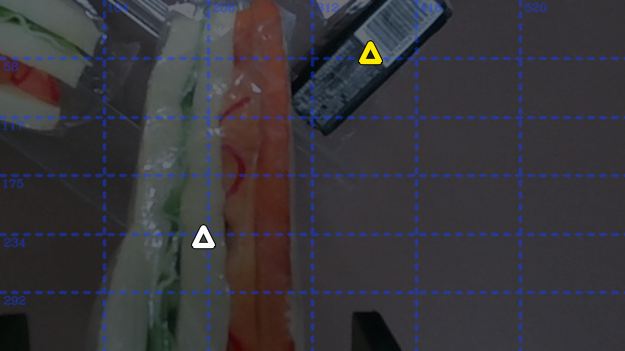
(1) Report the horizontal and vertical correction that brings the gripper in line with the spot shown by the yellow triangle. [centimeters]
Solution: 6.7 right; 7.5 up
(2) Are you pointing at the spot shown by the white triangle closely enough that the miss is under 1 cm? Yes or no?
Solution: no
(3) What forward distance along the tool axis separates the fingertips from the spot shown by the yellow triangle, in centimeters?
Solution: 8.1
